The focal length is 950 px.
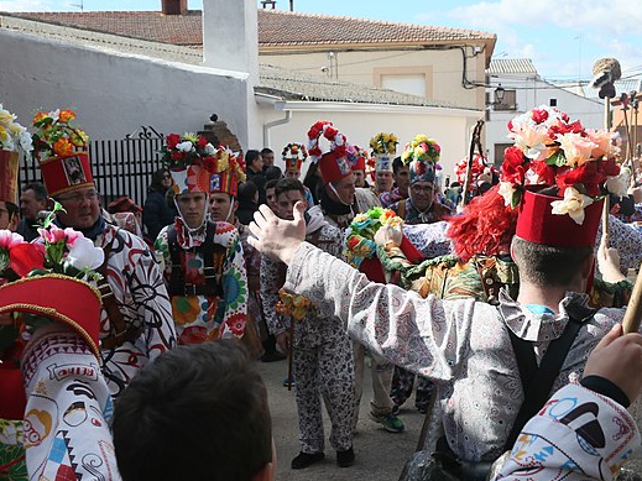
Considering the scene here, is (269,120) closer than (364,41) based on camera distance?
Yes

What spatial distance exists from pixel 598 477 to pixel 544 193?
1.46 metres

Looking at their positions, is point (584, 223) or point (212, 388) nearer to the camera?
point (212, 388)

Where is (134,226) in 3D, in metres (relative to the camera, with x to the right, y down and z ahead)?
(-1.57, -0.11, 7.99)

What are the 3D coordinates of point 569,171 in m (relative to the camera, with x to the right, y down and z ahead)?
(0.74, -0.21, 2.82)

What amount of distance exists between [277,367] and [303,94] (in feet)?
49.0

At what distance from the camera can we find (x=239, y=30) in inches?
838

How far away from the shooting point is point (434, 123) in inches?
1230

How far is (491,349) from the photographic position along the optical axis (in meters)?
2.73

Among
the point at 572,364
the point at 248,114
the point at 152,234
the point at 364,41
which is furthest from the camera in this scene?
the point at 364,41

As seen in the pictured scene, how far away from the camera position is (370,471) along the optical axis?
6.79m

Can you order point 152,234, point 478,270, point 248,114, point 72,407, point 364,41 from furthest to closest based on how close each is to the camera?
point 364,41 → point 248,114 → point 152,234 → point 478,270 → point 72,407

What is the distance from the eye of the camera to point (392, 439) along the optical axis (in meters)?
7.52

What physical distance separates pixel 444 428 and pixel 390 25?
142 feet

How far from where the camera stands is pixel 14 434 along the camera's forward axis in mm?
3062

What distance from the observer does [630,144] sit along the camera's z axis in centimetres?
1250

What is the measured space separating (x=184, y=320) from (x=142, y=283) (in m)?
1.59

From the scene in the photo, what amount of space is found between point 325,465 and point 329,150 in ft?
10.6

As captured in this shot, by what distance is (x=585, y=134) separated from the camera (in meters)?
2.96

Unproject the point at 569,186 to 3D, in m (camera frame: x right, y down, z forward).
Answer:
(0.73, -0.16, 2.78)

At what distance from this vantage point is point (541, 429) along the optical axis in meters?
1.55

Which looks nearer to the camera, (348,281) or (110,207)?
(348,281)

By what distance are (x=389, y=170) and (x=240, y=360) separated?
33.0 feet
